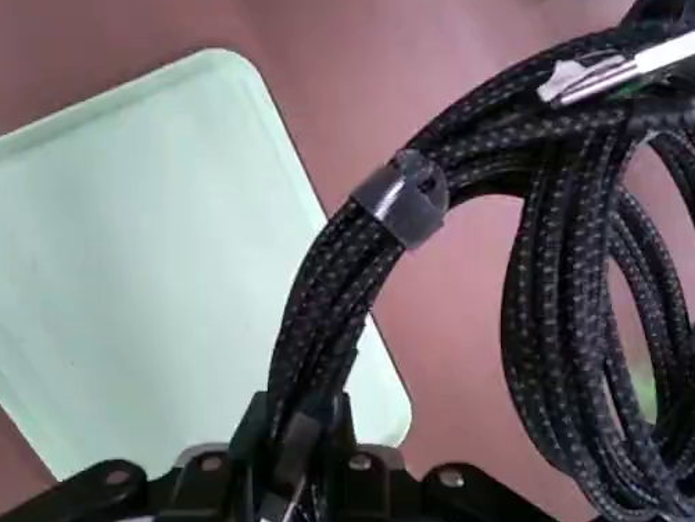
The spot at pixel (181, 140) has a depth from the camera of 0.387 m.
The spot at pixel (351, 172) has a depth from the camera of 0.447 m.
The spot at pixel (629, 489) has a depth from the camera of 0.128 m.
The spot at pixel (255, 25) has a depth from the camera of 0.396 m.
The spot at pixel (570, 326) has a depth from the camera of 0.119 m.
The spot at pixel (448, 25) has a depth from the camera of 0.464 m.
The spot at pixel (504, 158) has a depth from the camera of 0.122 m.
